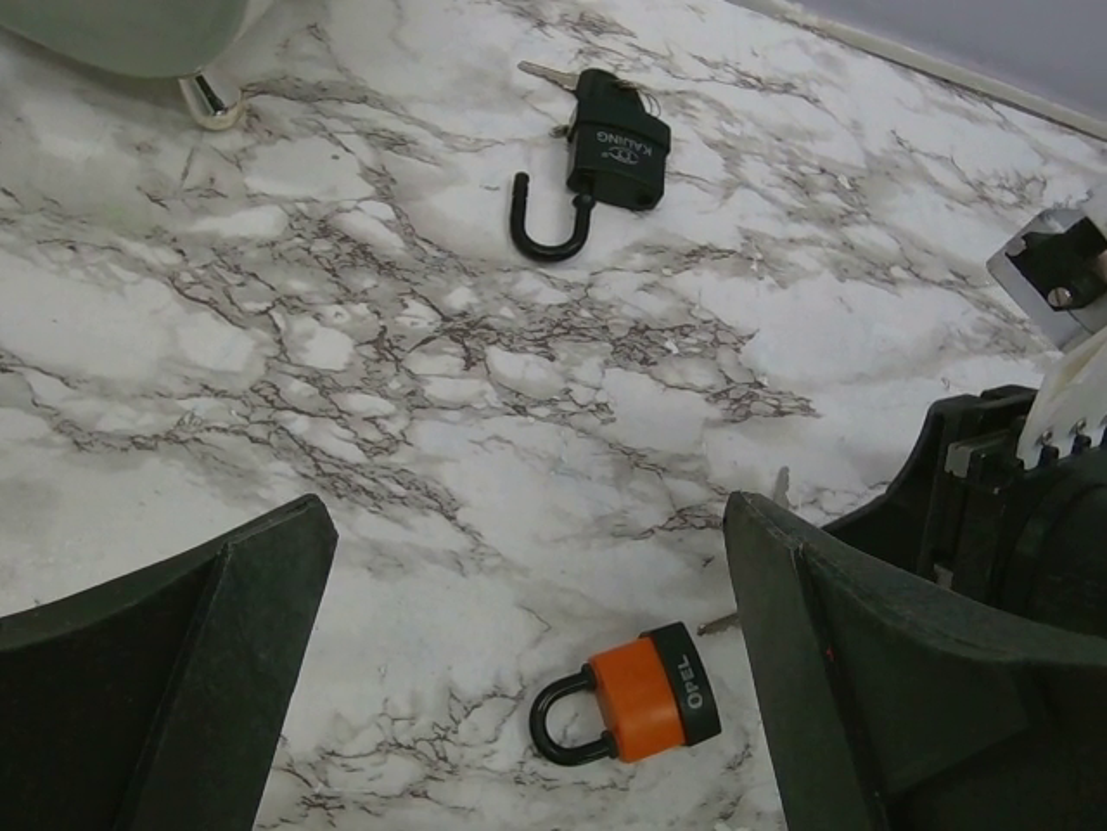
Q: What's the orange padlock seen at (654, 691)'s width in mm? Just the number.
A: 42
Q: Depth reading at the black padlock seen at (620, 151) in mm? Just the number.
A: 363
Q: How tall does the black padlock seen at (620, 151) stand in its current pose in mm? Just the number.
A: 28
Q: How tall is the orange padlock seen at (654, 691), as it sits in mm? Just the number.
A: 25
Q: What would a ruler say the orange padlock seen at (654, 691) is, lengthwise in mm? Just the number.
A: 72
